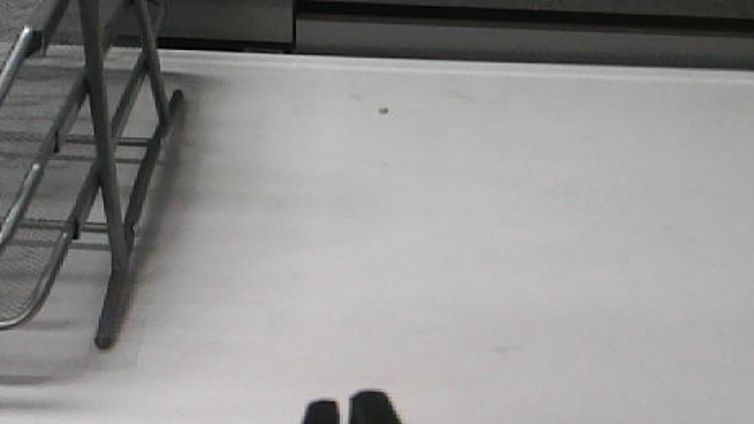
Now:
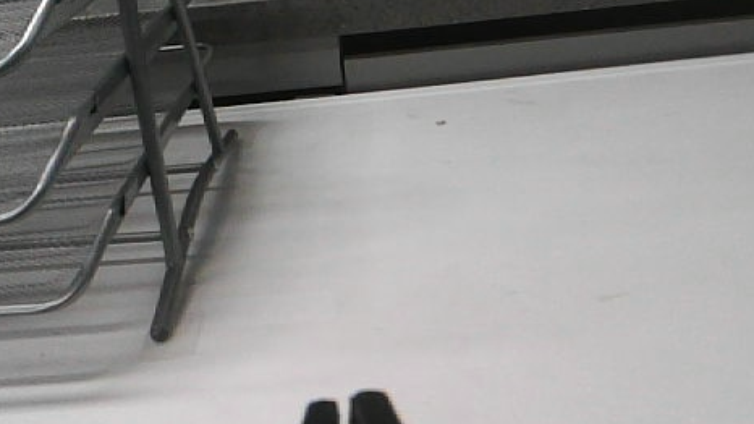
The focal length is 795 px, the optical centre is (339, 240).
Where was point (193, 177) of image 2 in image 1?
[140, 155]
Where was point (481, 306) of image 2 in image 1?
[396, 343]
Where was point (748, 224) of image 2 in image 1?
[635, 279]
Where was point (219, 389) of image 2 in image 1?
[157, 408]
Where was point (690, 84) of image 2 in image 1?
[616, 100]
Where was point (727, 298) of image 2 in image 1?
[603, 361]
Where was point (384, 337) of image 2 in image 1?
[308, 367]
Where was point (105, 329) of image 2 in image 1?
[51, 326]
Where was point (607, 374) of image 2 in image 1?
out of view
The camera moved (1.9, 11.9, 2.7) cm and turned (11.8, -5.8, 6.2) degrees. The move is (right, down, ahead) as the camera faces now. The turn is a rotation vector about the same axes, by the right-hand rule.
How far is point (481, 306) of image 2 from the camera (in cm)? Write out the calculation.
In image 1: (396, 343)
Lens distortion: small
With the camera's turn undone = (396, 343) rotated by (-11.8, 5.8, -6.2) degrees = (504, 507)
Parallax in y = 507 - 306 = 201 px
Pixels from centre = 507 - 240 = 267 px
Depth = (focal length * move down - pixels from centre * move ahead) / parallax = (795 * 11.9 - 267 * 2.7) / 201 = (9460.5 - 720.9) / 201 = 8739.6 / 201 = 43.5 cm
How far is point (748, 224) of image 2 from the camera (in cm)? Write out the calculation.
In image 1: (635, 279)
Lens distortion: small
With the camera's turn undone = (635, 279) rotated by (-11.8, 5.8, -6.2) degrees = (753, 413)
Parallax in y = 413 - 224 = 189 px
Pixels from centre = 413 - 240 = 173 px
Depth = (focal length * move down - pixels from centre * move ahead) / parallax = (795 * 11.9 - 173 * 2.7) / 189 = (9460.5 - 467.1) / 189 = 8993.4 / 189 = 47.6 cm
